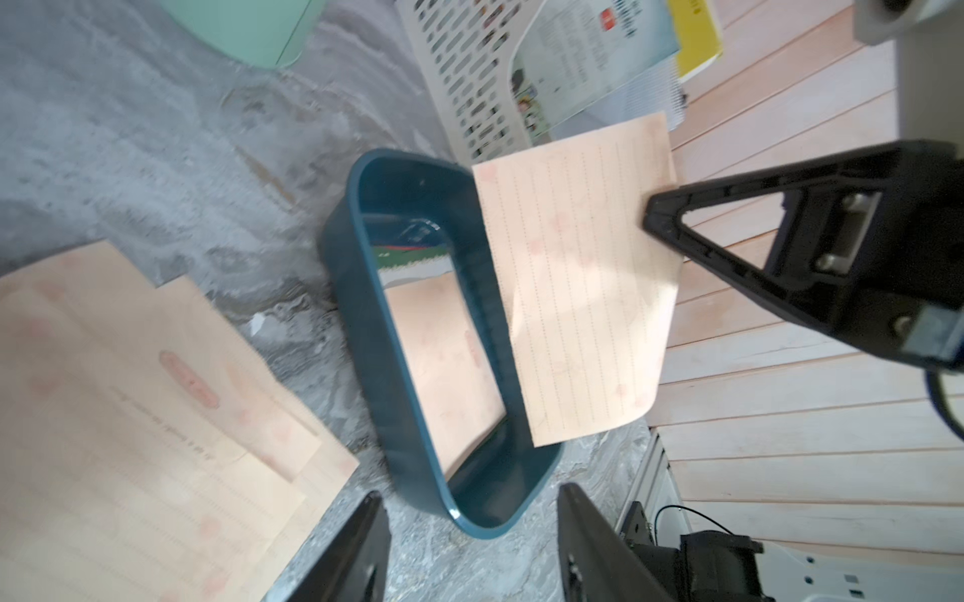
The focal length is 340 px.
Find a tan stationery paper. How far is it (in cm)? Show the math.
Position in the image: (587, 277)
Endpoints: (567, 138), (630, 421)
Span in pixels = √((630 - 567)² + (421 - 138)²) = 290 px
True span ≈ 13.9 cm
Depth = focal length × true span / span in pixels = 340 × 13.9 / 290 = 16.3 cm
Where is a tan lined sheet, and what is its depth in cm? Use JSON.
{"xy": [145, 510], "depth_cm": 14.4}
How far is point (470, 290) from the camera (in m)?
0.327
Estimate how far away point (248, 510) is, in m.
0.168
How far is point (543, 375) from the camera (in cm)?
17.6
